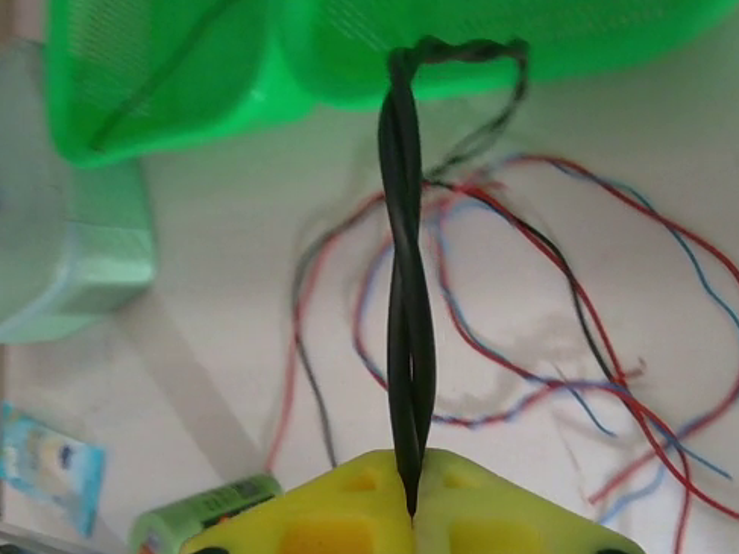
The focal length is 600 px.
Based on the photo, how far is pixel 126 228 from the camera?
1.820 ft

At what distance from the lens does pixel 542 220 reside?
0.373m

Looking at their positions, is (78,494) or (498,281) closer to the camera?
(498,281)

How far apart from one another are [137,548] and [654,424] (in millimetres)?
343

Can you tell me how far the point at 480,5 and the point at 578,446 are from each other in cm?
29.7

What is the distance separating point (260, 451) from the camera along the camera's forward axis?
0.498 metres

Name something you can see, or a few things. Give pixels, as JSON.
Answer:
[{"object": "twisted black strand", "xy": [404, 255]}]

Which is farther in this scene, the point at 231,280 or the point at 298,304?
the point at 231,280

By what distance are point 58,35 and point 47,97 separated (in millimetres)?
55

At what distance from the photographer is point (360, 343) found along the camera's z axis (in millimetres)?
446

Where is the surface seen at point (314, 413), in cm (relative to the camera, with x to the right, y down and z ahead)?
(-4.2, 10.6, 46.8)

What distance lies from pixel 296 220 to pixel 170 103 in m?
0.198

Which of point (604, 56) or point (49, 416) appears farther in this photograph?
point (49, 416)

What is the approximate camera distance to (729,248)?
31.3cm

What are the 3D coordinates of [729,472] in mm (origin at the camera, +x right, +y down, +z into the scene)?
(193, 105, 309)

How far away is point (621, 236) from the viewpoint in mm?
345

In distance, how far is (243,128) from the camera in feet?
1.363

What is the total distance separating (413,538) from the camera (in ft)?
0.220
